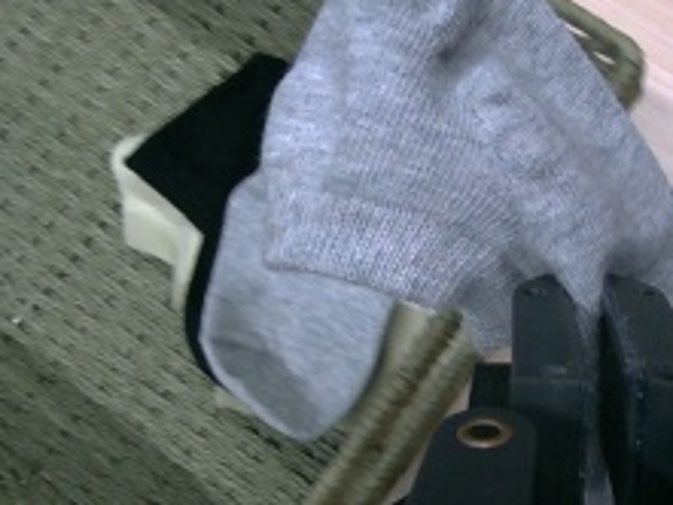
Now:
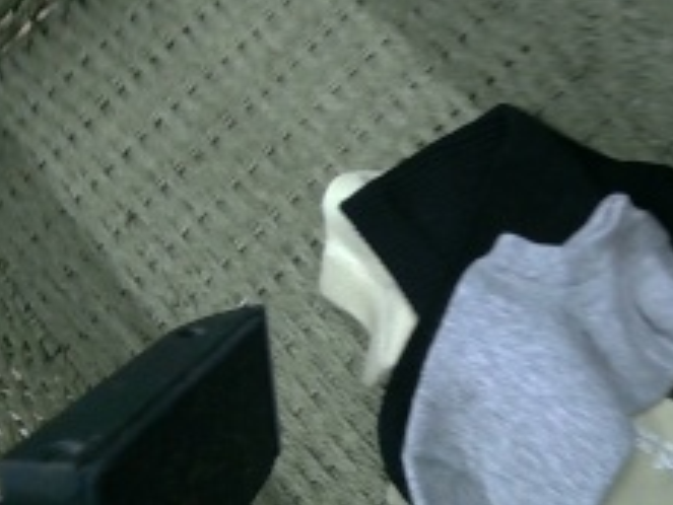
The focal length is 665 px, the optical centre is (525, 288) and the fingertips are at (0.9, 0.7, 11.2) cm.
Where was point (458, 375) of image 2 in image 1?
[245, 275]
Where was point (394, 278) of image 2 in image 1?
[181, 212]
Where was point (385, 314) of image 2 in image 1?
[181, 245]
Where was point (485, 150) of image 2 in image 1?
[247, 94]
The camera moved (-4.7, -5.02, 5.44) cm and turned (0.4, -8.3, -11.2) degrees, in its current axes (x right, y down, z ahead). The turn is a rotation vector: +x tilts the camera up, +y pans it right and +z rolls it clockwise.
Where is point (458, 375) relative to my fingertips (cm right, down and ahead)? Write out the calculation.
In image 1: (245, 275)
Lens distortion: small
Corrected for the turn = (245, 275) rotated by (-0.4, 8.3, 11.2) degrees = (359, 238)
Parallax in y = 238 - 375 = -137 px
Pixels from centre = 238 - 288 = -50 px
Depth = (focal length × move down - pixels from centre × move ahead) / parallax = (665 × (-5.02) - (-50) × 5.44) / (-137) = (-3338.3 - (-272)) / (-137) = -3066.3 / (-137) = 22.4 cm
Right of the camera = (x - centre x) × depth / focal length = (458 - 525) × 22.4 / 665 = -2.3 cm
Down from the camera = (y - centre y) × depth / focal length = (375 - 288) × 22.4 / 665 = 2.9 cm
Offset = (right, down, depth) - fingertips = (-2.3, 2.9, 22.4) - (0.9, 0.7, 11.2) = (-3.2, 2.2, 11.2) cm
Would closing now pinch that exact spot? no
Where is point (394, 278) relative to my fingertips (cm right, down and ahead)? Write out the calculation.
In image 1: (181, 212)
Lens distortion: small
Corrected for the turn = (181, 212) rotated by (-0.4, 8.3, 11.2) degrees = (314, 169)
Parallax in y = 169 - 278 = -109 px
Pixels from centre = 169 - 288 = -119 px
Depth = (focal length × move down - pixels from centre × move ahead) / parallax = (665 × (-5.02) - (-119) × 5.44) / (-109) = (-3338.3 - (-647.36)) / (-109) = -2690.94 / (-109) = 24.7 cm
Right of the camera = (x - centre x) × depth / focal length = (394 - 525) × 24.7 / 665 = -4.9 cm
Down from the camera = (y - centre y) × depth / focal length = (278 - 288) × 24.7 / 665 = -0.4 cm
Offset = (right, down, depth) - fingertips = (-4.9, -0.4, 24.7) - (0.9, 0.7, 11.2) = (-5.8, -1.1, 13.5) cm
Would closing now pinch that exact spot? no
